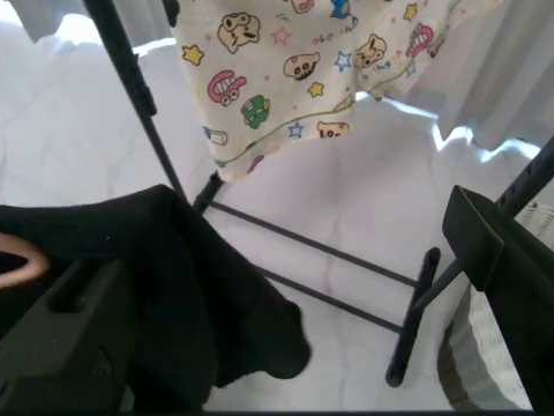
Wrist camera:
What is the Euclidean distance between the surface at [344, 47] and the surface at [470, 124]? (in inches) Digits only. 39.4
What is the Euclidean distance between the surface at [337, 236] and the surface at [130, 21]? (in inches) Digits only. 41.6
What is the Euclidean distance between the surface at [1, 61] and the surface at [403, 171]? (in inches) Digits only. 67.4
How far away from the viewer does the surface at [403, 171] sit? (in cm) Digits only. 126.3
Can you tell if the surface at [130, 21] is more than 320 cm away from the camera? No
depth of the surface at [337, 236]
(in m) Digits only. 1.161
